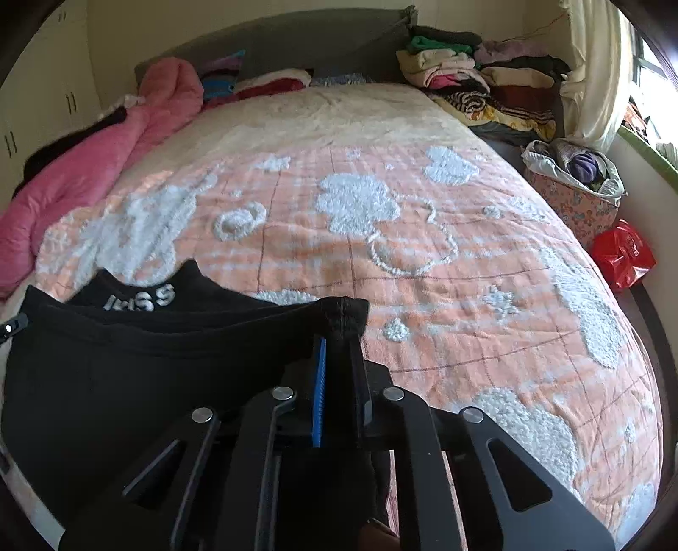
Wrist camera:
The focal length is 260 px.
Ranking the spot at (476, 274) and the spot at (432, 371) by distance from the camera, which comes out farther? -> the spot at (476, 274)
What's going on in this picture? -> In a bedroom, a black gripper is holding a black piece of clothing above a bed, with a pink quilt on the left and stacks of folded clothes and fabrics at the far right corner.
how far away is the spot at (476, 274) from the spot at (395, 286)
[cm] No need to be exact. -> roughly 7cm
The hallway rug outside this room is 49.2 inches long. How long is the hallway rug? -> The hallway rug is 49.2 inches long.
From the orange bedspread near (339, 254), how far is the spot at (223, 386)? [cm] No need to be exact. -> roughly 14cm
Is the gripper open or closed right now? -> Closed on black fabric
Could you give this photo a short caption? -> A gripper holds up a black garment over a bed with a peach, white-patterned cover.
